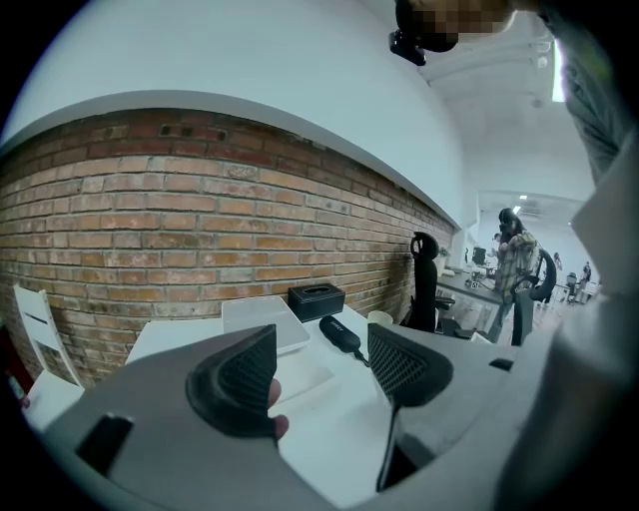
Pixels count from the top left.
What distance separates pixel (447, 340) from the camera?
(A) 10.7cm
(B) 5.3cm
B
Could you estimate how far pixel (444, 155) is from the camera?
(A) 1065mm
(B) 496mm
A
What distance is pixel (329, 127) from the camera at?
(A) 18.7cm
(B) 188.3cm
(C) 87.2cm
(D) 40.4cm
D
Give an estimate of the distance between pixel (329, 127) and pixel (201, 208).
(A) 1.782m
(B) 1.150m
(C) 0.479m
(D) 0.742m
C
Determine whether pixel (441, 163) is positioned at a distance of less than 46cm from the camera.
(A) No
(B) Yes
A
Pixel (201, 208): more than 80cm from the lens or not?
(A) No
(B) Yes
A
